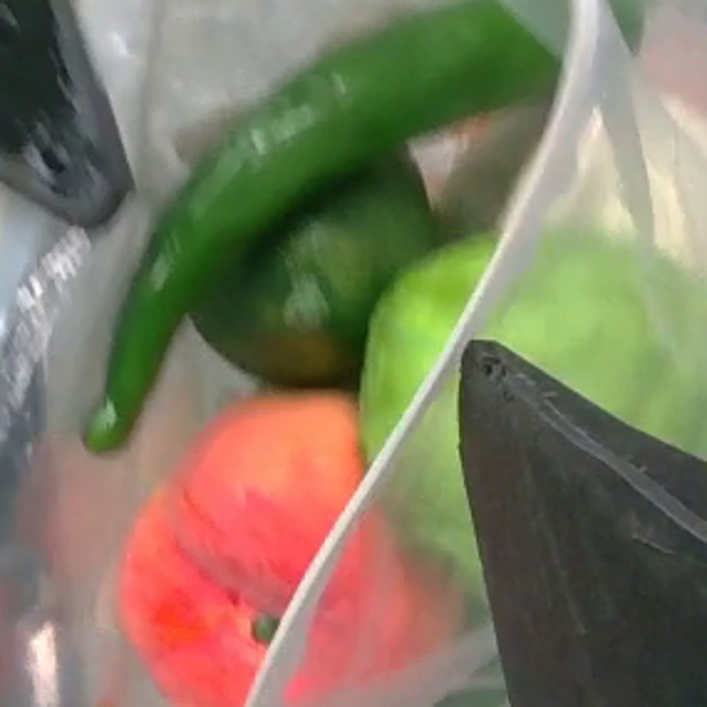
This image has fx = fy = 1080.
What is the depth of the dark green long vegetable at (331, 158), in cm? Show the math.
True size ≈ 10.2 cm
Endpoints: (115, 335), (510, 12)
Size in pixels = √((510 − 115)² + (335 − 12)²) = 510 px
Distance = focal length × true size / size in pixels = 1080 × 10.2 / 510 = 21.6 cm
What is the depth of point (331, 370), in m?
0.227
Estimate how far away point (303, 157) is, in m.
0.216
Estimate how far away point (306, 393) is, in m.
0.230
